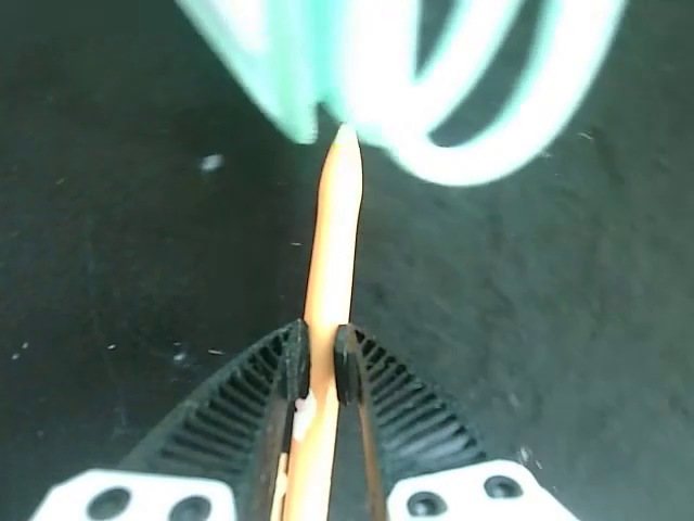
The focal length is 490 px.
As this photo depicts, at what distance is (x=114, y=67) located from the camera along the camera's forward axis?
0.154 meters

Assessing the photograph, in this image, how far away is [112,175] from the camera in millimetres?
149

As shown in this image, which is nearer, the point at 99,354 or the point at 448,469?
the point at 448,469

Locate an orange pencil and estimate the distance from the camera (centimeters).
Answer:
(334,240), 13.7 centimeters

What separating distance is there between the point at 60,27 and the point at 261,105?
68 millimetres

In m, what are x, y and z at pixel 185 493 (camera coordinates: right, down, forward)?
(-0.026, 0.035, 0.074)

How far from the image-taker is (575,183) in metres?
0.175

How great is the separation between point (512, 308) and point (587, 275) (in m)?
0.031

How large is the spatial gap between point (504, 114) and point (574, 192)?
3.7 cm

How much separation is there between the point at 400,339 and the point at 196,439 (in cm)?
8.0

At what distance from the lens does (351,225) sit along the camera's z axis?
140mm

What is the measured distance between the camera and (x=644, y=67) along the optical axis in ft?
0.613

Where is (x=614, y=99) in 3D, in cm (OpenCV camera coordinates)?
(9.5, -6.0, 18.3)

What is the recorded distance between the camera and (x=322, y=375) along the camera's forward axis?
13.3 centimetres

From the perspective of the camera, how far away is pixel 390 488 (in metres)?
0.080

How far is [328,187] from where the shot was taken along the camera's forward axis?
13.9 centimetres

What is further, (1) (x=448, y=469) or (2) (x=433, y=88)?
(2) (x=433, y=88)

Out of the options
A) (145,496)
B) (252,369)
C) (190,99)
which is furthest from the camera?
(190,99)
